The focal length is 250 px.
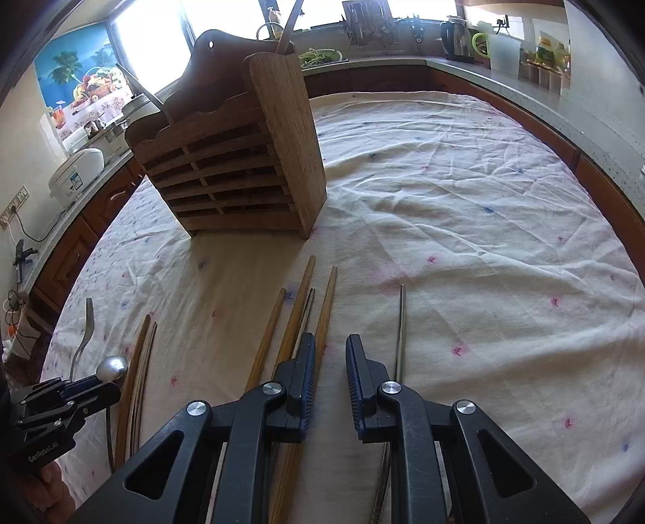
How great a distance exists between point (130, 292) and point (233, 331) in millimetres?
160

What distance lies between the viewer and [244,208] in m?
0.19

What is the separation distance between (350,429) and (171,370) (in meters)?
0.13

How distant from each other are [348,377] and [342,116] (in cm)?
39.8

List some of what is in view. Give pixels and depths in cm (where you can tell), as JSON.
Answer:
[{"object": "spoon bowl", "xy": [113, 367]}, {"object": "steel chopstick", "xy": [400, 323], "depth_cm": 13.4}]

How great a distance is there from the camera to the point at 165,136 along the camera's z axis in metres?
0.13

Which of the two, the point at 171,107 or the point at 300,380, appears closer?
the point at 300,380

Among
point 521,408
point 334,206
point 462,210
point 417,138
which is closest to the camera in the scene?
point 521,408

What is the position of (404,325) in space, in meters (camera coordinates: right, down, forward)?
(0.043, 0.027, 0.132)

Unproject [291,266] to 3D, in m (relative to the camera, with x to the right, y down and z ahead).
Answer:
(-0.026, -0.008, 0.178)

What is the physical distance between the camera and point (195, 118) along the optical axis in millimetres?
119

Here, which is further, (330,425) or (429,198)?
(429,198)

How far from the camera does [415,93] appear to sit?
0.35m

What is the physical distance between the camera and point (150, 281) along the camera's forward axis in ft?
0.67

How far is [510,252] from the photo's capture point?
0.14 metres

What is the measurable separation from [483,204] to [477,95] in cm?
58.5

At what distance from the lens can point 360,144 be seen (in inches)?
10.82

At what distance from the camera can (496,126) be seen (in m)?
0.27
